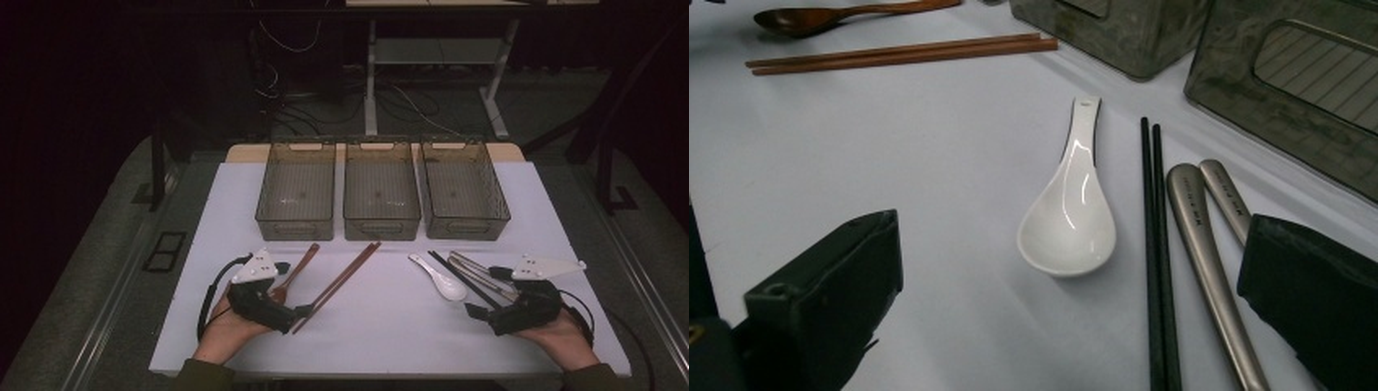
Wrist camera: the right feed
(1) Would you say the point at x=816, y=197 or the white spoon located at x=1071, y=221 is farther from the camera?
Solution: the point at x=816, y=197
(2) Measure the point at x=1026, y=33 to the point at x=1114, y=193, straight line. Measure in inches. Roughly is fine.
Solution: 7 inches
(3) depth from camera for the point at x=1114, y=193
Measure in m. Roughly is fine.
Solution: 0.18 meters
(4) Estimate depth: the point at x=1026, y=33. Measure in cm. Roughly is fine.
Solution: 29 centimeters
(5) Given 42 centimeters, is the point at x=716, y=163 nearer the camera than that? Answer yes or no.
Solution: yes
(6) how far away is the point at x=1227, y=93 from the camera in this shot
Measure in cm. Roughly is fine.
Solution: 19 centimeters
